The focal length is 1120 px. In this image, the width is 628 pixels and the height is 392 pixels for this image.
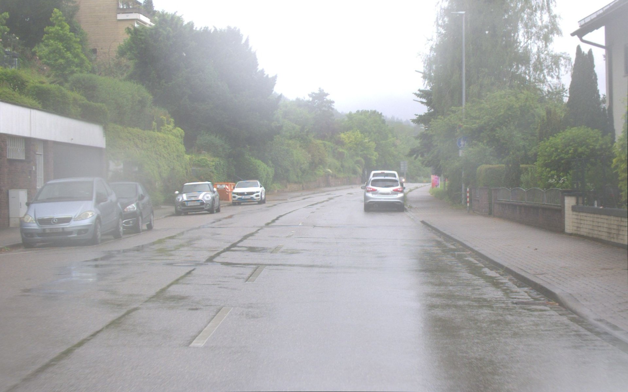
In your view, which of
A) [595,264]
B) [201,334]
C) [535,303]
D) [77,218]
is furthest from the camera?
[77,218]

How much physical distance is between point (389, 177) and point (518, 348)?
38.8 m

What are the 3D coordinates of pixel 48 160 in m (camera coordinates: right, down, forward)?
(-8.79, -1.05, 37.46)

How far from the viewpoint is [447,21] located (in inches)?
2466

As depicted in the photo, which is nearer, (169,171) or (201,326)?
(201,326)

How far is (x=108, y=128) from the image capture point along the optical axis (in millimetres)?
45559

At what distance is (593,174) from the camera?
24.6m

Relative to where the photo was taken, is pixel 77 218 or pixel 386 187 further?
pixel 386 187

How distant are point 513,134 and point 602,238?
78.7ft

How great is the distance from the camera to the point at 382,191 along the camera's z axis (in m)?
48.5

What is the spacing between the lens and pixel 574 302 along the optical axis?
13490mm

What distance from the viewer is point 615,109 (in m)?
35.6

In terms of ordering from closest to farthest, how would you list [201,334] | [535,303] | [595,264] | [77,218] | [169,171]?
1. [201,334]
2. [535,303]
3. [595,264]
4. [77,218]
5. [169,171]

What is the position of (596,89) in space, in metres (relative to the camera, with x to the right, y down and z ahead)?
(10.85, -3.89, 42.67)

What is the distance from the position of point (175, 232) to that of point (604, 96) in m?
19.8

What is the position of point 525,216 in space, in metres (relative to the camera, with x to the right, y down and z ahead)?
(6.40, 0.72, 33.61)

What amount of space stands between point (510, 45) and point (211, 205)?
20.5 meters

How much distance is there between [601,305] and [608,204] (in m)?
12.4

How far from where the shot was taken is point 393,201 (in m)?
48.3

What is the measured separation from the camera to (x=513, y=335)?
11.0 meters

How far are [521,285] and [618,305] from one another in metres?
3.32

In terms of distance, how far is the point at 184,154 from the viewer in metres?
70.5
